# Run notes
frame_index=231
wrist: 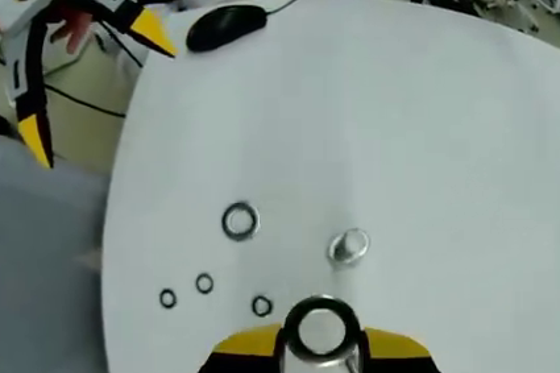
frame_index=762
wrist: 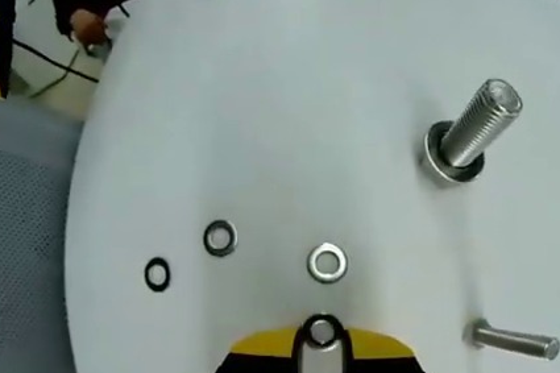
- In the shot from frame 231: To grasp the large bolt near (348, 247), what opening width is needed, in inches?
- Roughly 1.0in
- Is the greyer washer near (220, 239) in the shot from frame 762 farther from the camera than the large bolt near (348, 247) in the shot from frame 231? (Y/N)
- N
